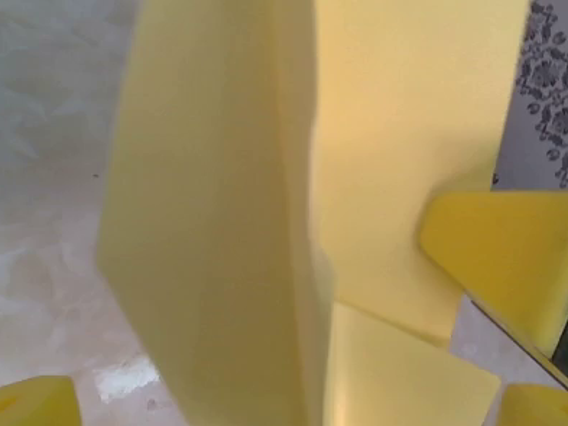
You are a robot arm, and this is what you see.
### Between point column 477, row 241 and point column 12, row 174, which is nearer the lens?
Point column 477, row 241

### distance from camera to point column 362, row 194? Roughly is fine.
About 122 millimetres

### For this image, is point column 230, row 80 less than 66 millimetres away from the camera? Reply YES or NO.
NO

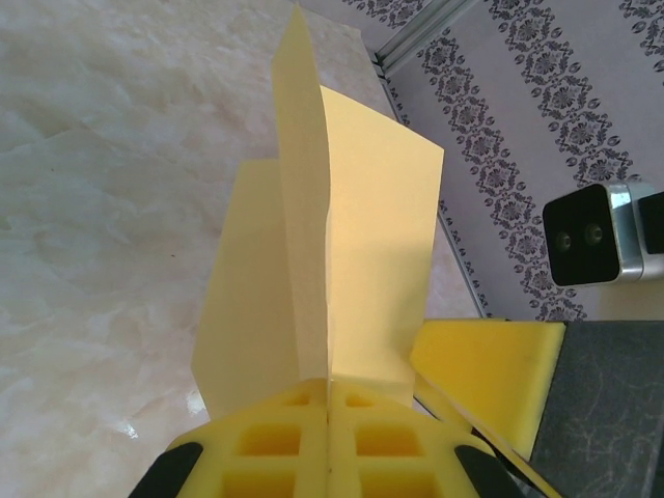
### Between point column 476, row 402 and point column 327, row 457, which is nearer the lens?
Point column 327, row 457

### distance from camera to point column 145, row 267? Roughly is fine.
About 294 millimetres

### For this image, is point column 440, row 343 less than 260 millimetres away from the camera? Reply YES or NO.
YES

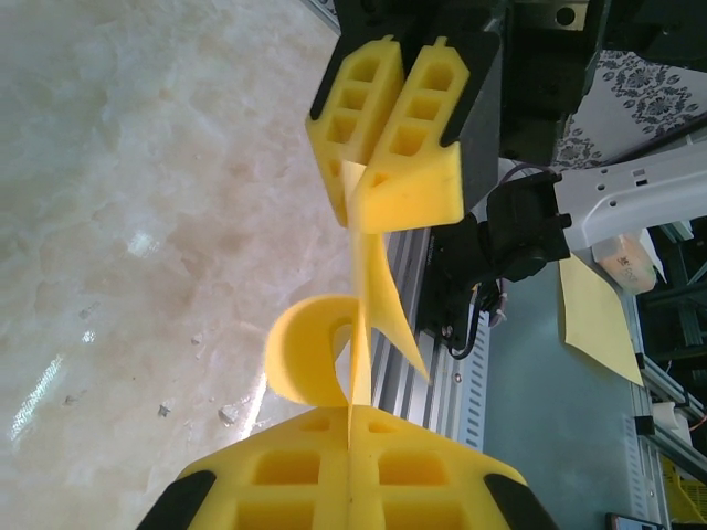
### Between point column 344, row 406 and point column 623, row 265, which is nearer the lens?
Point column 344, row 406

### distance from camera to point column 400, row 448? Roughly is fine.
About 72 millimetres

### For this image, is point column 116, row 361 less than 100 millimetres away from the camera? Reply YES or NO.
NO

